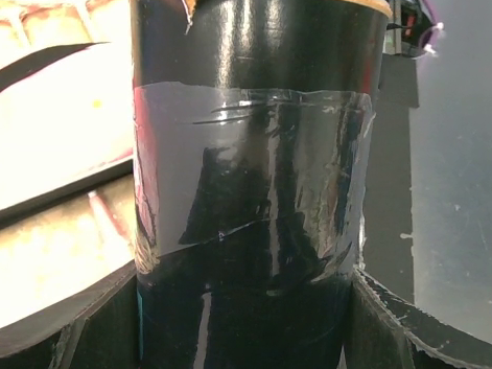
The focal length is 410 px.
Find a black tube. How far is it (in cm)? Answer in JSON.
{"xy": [255, 69], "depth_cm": 8.0}
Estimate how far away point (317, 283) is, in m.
0.101
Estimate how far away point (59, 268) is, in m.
0.324
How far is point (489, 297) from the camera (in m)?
0.362
